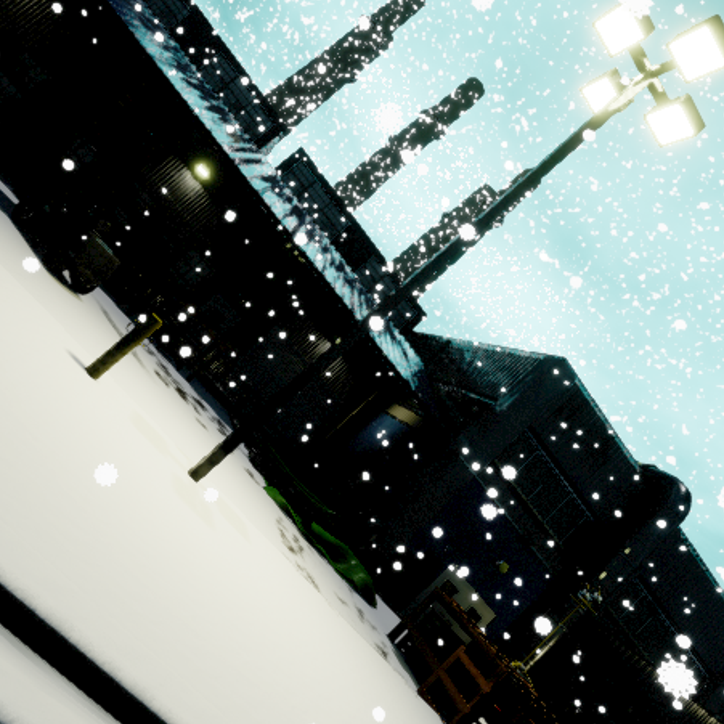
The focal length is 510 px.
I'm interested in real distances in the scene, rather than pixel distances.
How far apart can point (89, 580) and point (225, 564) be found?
277cm

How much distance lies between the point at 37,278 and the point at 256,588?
678cm

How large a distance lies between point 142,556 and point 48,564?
1.25 metres

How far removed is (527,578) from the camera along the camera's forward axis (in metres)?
19.6

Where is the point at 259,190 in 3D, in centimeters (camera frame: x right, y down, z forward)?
(-338, -556, 1626)

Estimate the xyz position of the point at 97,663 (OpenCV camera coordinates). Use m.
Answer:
(-1.47, 1.67, 2.73)

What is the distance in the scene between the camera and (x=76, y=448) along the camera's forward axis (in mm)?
4479

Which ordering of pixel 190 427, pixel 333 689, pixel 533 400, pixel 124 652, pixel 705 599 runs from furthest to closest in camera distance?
pixel 705 599
pixel 533 400
pixel 190 427
pixel 333 689
pixel 124 652

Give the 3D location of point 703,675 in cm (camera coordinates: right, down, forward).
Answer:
(1408, 1304, 2332)

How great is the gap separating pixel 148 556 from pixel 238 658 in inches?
45.1

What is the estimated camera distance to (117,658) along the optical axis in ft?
9.22

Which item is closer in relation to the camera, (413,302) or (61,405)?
(61,405)

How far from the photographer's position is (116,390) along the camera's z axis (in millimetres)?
7132

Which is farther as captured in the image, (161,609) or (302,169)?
(302,169)

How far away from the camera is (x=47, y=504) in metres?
3.38

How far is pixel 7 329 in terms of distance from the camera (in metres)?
5.11

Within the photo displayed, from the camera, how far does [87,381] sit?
627 cm

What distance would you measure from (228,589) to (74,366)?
3397 millimetres

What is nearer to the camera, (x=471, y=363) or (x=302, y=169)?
(x=471, y=363)

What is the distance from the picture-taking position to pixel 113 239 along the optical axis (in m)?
15.6

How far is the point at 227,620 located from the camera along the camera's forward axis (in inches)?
182

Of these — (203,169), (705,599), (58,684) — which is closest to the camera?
(58,684)

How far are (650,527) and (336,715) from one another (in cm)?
1802
